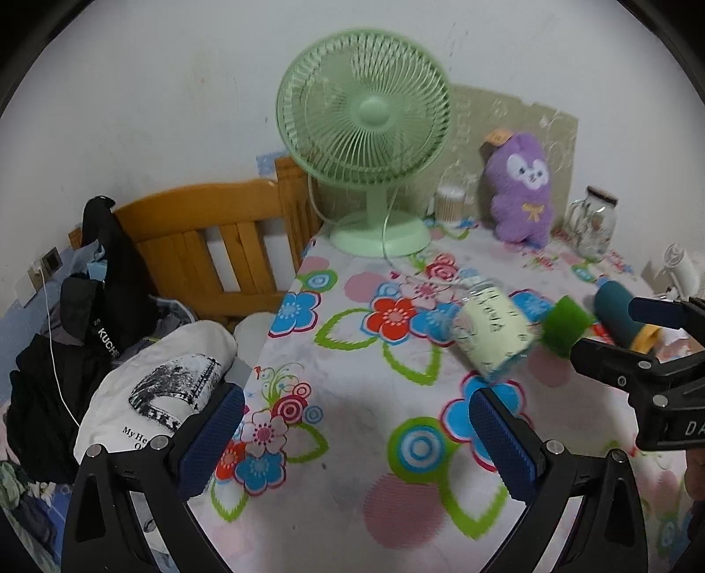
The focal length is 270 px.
For this image, is the floral tablecloth at <352, 396> less than 6 inches away from the camera? Answer yes or no.
Answer:
No.
